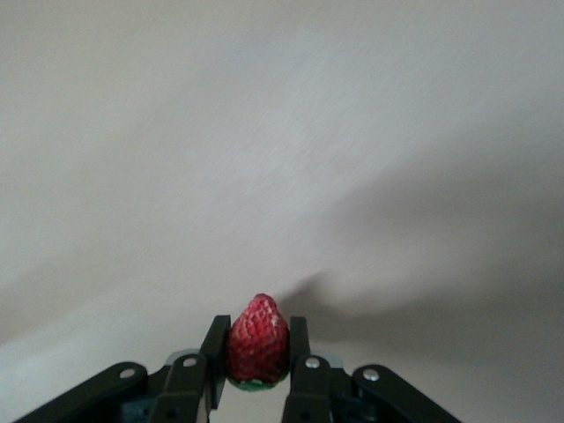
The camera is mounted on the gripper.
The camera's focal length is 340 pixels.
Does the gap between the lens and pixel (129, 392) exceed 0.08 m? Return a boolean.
true

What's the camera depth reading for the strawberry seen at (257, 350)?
Maybe 0.129 m.

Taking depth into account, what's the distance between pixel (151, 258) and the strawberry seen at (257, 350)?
Straight line: 0.104 m.

